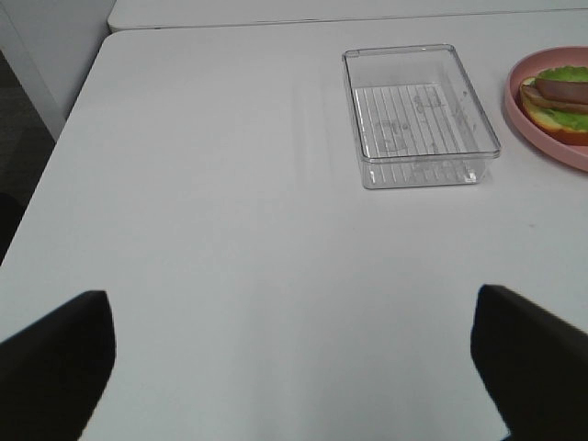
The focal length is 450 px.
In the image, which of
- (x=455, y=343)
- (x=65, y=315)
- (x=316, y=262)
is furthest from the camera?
(x=316, y=262)

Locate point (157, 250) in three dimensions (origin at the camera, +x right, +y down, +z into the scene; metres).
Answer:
(-0.127, 0.048, 0.430)

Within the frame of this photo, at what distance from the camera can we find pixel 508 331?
104 millimetres

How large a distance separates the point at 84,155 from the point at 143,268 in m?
0.181

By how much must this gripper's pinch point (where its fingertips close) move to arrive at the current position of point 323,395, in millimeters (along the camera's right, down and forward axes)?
(24, 114, 220)

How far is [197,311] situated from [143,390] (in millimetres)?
72

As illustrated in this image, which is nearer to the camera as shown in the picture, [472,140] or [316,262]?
[316,262]

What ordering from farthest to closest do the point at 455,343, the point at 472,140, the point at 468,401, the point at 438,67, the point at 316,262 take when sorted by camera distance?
the point at 438,67 > the point at 472,140 > the point at 316,262 > the point at 455,343 > the point at 468,401

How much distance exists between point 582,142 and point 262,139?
1.135ft

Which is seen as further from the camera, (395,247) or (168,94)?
(168,94)

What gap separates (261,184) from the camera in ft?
1.578

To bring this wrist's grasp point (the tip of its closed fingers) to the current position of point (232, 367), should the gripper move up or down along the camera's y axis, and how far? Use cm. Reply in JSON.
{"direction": "down", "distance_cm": 9.9}

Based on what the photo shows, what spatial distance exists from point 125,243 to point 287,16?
447 millimetres

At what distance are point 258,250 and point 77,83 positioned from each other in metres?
0.386

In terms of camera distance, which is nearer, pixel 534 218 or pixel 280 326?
pixel 280 326

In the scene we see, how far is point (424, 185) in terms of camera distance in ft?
1.537

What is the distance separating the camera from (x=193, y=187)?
48.0 cm

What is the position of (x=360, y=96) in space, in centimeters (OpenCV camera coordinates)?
(8.6, -13.1, 57.2)

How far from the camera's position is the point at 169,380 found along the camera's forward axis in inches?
13.84

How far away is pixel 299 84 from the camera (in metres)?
0.591

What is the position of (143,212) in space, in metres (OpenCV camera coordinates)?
(-0.150, 0.013, 0.461)

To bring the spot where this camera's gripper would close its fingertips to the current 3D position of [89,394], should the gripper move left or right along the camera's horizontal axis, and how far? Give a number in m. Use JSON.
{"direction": "left", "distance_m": 0.047}

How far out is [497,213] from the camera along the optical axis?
1.466 feet

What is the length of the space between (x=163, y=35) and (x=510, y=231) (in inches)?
21.32

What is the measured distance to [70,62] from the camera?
60.4 cm

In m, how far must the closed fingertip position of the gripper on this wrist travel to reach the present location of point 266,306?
0.275

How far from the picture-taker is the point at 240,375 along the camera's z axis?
0.352m
